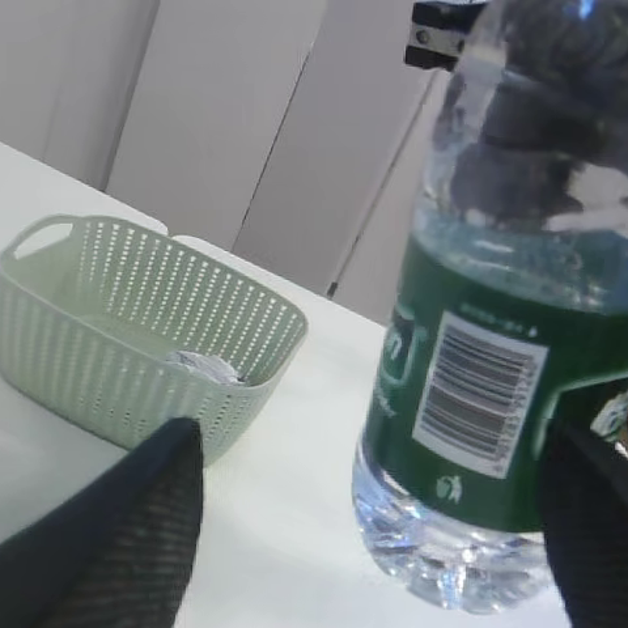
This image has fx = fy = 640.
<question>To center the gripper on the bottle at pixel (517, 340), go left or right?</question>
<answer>right</answer>
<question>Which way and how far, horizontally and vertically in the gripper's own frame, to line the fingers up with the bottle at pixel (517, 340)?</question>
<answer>right by 0.028 metres, up by 0.020 metres</answer>
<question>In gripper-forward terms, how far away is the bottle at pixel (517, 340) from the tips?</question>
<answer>0.010 metres</answer>
